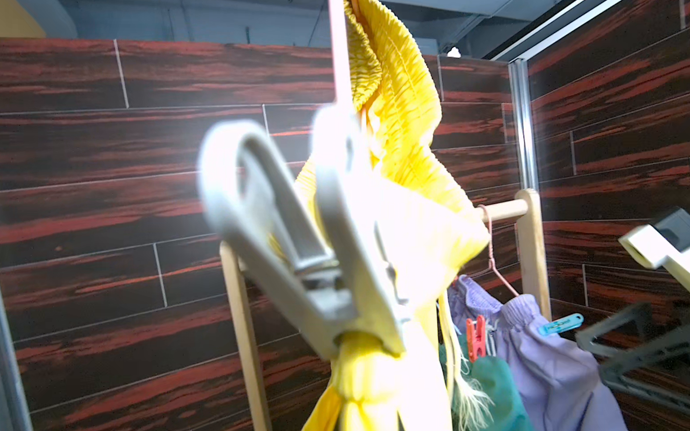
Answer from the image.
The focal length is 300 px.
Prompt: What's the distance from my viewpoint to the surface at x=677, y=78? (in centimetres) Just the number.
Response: 55

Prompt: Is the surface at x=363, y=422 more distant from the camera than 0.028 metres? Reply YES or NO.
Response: YES

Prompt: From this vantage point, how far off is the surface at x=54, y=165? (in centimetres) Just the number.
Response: 50

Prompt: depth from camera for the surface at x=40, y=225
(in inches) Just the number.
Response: 20

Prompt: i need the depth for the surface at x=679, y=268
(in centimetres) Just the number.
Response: 23

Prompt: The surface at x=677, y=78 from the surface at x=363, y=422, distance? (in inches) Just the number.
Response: 34

